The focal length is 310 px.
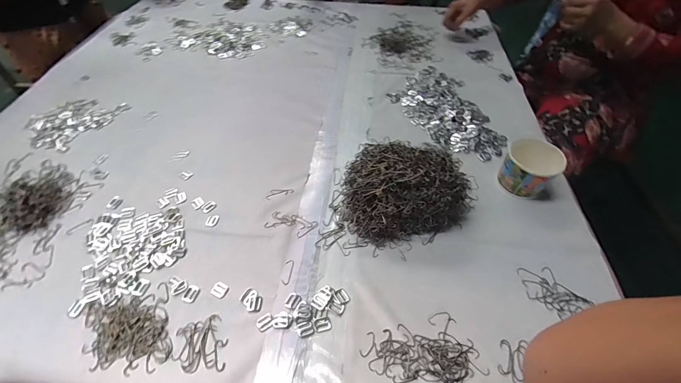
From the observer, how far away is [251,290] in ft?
1.49

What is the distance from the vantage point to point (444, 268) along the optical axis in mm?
483

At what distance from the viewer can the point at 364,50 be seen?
88.7cm

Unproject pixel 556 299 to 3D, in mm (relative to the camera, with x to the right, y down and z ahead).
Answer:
(313, 156, 452)

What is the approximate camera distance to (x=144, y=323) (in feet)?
1.40

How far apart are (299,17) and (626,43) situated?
851 mm

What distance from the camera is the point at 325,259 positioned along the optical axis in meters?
0.49

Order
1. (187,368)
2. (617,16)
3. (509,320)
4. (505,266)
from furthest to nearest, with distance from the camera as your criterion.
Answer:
(617,16) → (505,266) → (509,320) → (187,368)

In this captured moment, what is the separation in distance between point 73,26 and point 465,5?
1.22 m

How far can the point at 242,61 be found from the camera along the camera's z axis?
0.84 meters

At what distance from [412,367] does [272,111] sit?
1.890 ft

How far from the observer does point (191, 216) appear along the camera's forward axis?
0.54 metres

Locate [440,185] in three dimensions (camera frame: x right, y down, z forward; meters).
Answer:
(0.150, -0.010, 0.468)

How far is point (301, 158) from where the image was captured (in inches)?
24.73

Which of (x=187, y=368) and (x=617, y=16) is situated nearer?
(x=187, y=368)

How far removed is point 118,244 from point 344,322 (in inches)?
15.07

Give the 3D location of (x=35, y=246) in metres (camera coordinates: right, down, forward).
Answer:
(-0.489, 0.089, 0.498)

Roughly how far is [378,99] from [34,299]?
2.365ft

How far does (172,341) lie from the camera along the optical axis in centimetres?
41.5

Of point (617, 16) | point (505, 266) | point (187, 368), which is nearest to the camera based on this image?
point (187, 368)

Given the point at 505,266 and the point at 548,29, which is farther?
the point at 548,29

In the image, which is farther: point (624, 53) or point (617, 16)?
point (624, 53)

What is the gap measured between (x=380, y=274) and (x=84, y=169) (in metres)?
0.60
